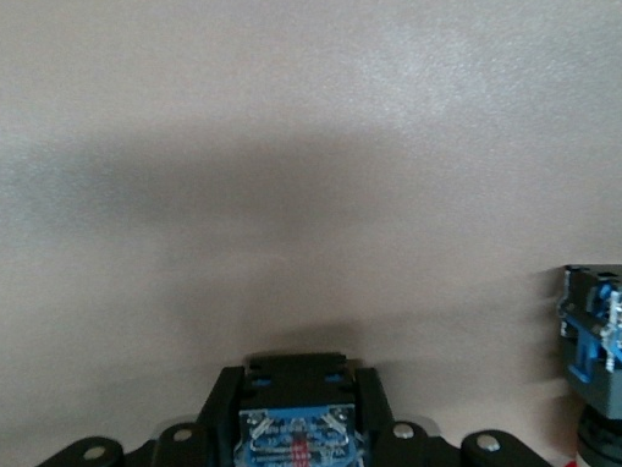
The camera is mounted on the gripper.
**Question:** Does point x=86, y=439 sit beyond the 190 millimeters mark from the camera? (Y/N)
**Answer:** N

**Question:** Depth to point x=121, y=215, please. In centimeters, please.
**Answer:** 15.3 centimeters.

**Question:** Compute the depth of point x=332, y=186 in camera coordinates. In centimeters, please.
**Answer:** 14.8 centimeters, roughly.

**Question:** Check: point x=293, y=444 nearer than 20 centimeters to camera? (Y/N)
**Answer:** Y

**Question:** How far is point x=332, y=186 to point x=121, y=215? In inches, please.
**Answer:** ~2.7 inches

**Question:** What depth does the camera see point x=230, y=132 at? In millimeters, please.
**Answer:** It's 146 millimeters away.

